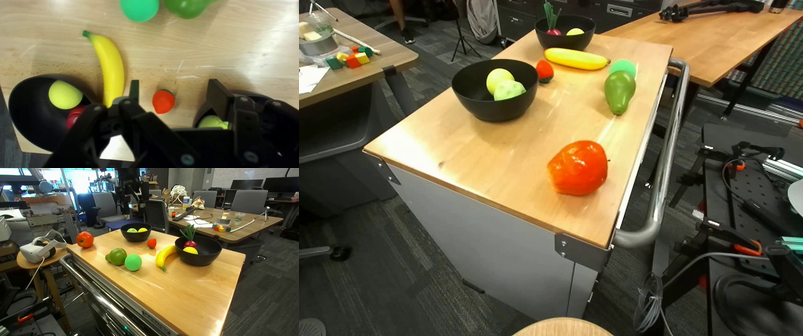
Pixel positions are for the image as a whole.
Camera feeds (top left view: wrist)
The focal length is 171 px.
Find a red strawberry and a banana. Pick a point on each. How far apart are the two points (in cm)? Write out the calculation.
Red strawberry: at (163, 102), depth ≈ 32.2 cm
Banana: at (112, 67), depth ≈ 30.7 cm
Offset in the image plane ≈ 11.2 cm
Depth offset = 32.2 − 30.7 = 1.5 cm
Total distance = √(offset in the image plane² + depth offset²) = √(11.2² + 1.5²) = 11.3 cm
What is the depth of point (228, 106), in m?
0.126
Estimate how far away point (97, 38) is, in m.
0.298
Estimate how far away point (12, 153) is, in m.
1.386
